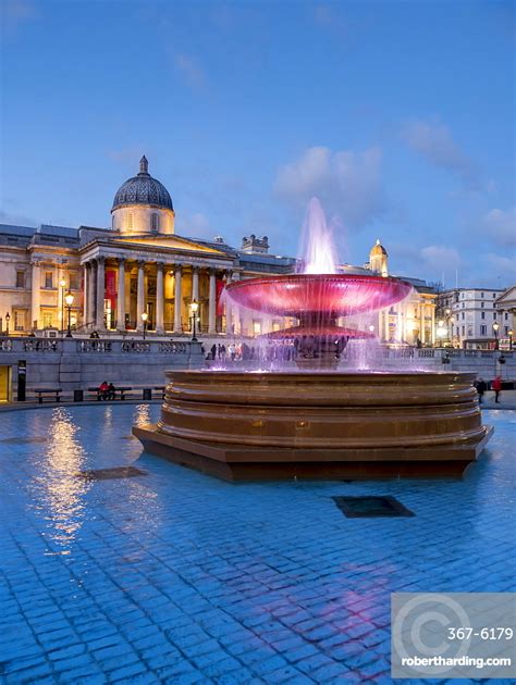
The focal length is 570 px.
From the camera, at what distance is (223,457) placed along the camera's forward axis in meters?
7.82

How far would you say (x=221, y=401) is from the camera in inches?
342

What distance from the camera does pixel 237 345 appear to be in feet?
184

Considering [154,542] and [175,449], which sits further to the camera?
[175,449]

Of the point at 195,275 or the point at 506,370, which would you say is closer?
the point at 506,370

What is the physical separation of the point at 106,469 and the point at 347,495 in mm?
3943

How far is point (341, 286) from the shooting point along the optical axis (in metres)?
13.2

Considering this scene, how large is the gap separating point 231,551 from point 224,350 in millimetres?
38320

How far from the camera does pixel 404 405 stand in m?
8.30

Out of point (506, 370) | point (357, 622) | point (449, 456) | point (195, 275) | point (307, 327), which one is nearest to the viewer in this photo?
point (357, 622)

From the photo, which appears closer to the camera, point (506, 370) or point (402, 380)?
point (402, 380)

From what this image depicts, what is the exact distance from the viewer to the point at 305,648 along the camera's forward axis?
11.4 feet

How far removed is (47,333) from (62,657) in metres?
56.3

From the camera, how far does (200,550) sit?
5.21 metres

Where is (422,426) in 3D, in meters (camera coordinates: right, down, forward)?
(2.39, 1.22, 8.27)

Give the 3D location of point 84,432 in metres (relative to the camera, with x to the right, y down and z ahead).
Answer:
(-4.16, 2.15, 13.70)

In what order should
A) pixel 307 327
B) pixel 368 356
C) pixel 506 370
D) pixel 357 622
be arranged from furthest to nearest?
1. pixel 506 370
2. pixel 368 356
3. pixel 307 327
4. pixel 357 622

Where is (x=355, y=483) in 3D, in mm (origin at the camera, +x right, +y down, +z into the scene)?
(1356, 1963, 7961)

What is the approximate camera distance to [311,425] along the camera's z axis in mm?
8047

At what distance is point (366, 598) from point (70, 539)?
2.94m

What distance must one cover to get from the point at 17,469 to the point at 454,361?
129 ft

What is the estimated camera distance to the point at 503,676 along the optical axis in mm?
3242

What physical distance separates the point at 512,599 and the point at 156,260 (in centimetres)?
6096
